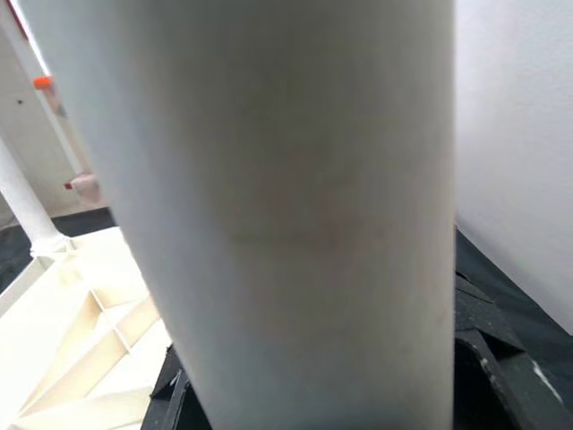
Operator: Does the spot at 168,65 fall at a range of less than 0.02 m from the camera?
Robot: no
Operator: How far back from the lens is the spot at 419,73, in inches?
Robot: 1.7 in
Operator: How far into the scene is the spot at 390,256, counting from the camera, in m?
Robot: 0.051 m
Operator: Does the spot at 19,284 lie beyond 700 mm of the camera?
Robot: no
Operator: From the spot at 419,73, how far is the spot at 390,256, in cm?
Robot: 2.4 cm
